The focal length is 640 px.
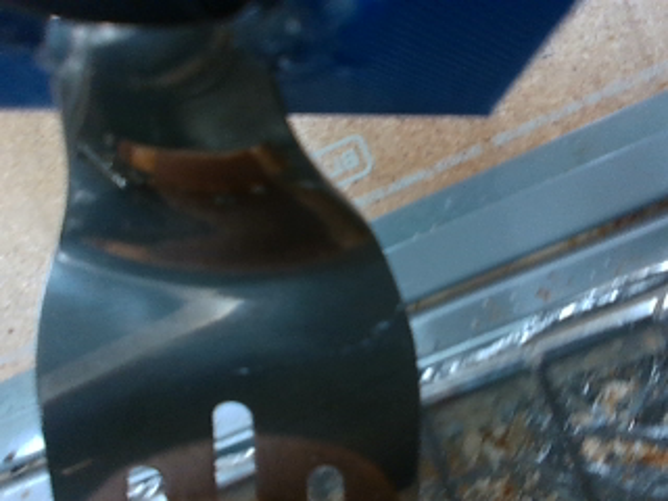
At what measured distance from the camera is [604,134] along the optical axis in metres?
0.15

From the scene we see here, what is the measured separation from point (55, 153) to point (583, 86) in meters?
0.19

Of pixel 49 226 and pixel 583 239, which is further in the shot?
pixel 49 226

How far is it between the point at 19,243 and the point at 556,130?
0.20 m

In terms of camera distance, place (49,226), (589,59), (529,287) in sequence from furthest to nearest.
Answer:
1. (49,226)
2. (589,59)
3. (529,287)

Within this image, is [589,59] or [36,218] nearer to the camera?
[589,59]

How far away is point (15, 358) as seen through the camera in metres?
0.25

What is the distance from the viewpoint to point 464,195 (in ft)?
0.51

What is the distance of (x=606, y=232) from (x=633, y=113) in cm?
2.9

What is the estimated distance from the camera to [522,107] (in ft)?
0.71

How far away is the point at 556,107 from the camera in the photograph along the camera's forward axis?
0.701 feet

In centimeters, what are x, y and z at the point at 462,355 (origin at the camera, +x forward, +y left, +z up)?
(13.9, -2.6, -2.4)

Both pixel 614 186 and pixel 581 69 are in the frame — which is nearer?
pixel 614 186

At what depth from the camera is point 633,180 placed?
0.476 ft

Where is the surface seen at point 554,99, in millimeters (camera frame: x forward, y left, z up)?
(214, -70, 49)

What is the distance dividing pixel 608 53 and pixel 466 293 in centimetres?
11.5

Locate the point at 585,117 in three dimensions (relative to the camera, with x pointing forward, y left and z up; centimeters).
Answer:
(21.3, -8.0, 4.3)

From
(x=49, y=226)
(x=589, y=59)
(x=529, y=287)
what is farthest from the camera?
(x=49, y=226)

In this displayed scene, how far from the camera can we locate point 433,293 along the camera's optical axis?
151 millimetres

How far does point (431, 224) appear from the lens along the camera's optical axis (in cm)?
15.5

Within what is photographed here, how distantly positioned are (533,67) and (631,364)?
110mm

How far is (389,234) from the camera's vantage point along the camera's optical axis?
158 millimetres

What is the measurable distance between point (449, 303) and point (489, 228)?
2.2cm
